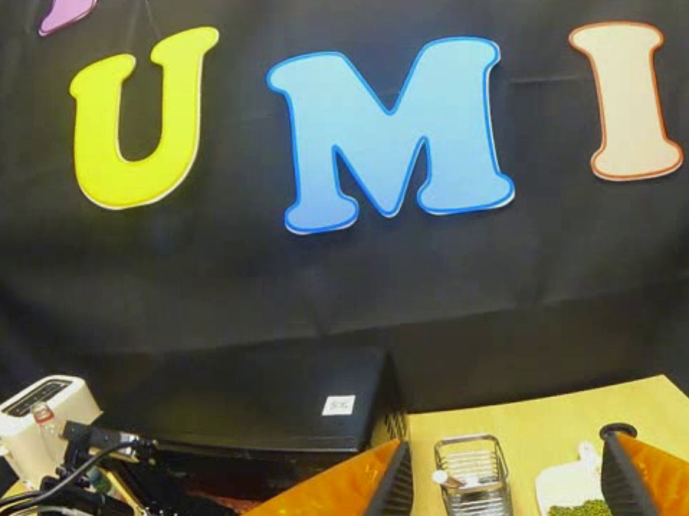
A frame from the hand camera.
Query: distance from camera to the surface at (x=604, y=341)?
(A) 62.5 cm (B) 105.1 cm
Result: (A) 62.5 cm
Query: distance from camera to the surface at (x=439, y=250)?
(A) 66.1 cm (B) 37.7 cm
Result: (A) 66.1 cm
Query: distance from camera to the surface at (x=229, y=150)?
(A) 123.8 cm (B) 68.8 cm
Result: (B) 68.8 cm
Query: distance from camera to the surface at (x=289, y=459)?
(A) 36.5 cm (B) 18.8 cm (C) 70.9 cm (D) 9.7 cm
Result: (A) 36.5 cm
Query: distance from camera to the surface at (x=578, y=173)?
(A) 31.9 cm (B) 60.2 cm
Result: (B) 60.2 cm
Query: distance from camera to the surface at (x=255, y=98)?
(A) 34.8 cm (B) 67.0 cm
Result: (B) 67.0 cm
